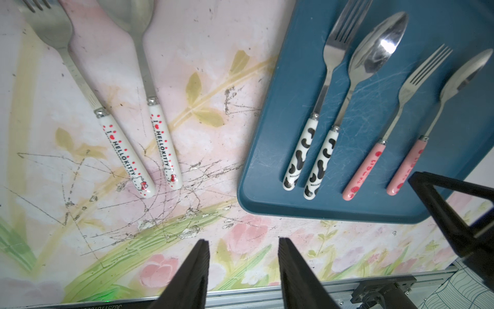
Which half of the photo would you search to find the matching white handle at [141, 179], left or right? left
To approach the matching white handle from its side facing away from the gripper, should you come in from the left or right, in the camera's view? left
